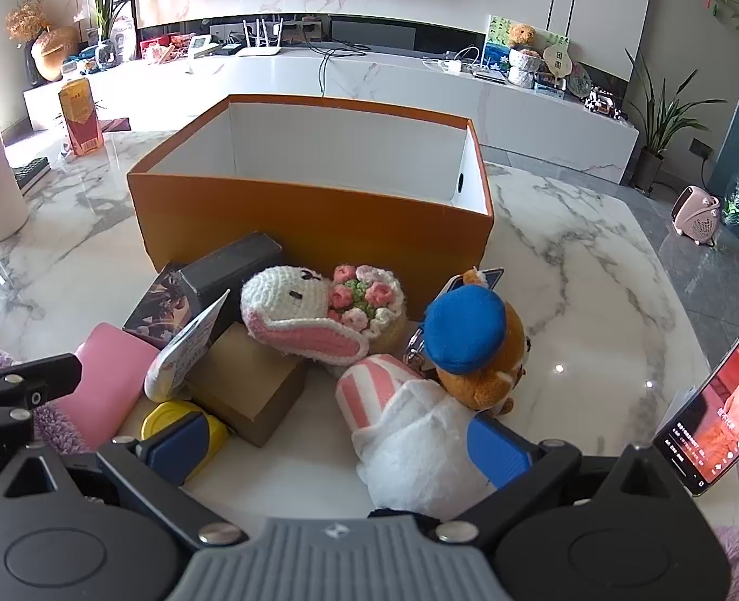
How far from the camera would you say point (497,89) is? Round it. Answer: That's 1.5 m.
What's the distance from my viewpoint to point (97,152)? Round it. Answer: Depth: 0.6 m.
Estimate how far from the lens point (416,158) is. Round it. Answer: Around 0.5 m.
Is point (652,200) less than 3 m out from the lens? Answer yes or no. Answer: yes
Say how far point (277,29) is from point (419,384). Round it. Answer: Estimated: 1.9 m.
